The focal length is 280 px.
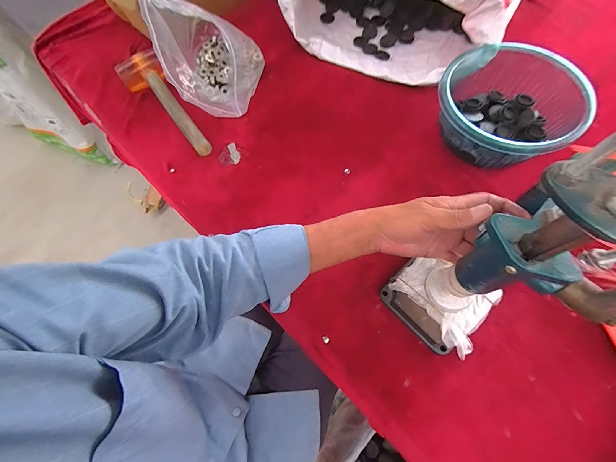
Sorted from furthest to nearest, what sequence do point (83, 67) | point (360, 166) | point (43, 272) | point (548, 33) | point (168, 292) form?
point (83, 67) → point (548, 33) → point (360, 166) → point (168, 292) → point (43, 272)

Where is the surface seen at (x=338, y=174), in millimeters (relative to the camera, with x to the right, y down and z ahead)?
(54, -101, 496)

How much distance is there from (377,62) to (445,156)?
0.254 m

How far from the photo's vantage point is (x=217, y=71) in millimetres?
588

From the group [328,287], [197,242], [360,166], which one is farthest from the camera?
[360,166]

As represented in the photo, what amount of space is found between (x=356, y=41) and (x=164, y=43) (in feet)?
1.283

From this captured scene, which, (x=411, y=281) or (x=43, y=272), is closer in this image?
(x=43, y=272)

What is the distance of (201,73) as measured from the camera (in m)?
0.574

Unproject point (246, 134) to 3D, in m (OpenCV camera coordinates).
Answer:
(-0.119, -0.187, 0.535)

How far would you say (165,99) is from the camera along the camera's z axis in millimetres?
546

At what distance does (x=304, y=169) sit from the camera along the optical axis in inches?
19.80

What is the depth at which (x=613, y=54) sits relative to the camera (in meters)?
0.559

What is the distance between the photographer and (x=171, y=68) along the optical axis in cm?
48.8

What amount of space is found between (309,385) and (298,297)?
0.157 m

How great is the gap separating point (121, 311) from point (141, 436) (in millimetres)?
113

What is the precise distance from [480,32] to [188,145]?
55.6 centimetres

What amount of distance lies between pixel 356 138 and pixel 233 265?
339 mm

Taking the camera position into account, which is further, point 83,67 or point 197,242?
point 83,67

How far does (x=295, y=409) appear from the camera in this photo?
1.431ft

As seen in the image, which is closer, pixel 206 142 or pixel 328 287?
pixel 328 287

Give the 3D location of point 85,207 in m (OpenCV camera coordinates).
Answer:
(-1.147, -0.119, 1.425)

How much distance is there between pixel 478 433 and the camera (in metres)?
0.340

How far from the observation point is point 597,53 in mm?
564
